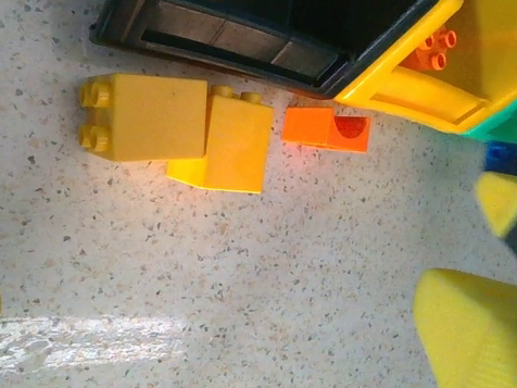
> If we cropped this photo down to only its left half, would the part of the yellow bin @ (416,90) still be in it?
No.
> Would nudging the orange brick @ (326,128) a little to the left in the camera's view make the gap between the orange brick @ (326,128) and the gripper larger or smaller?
Smaller.
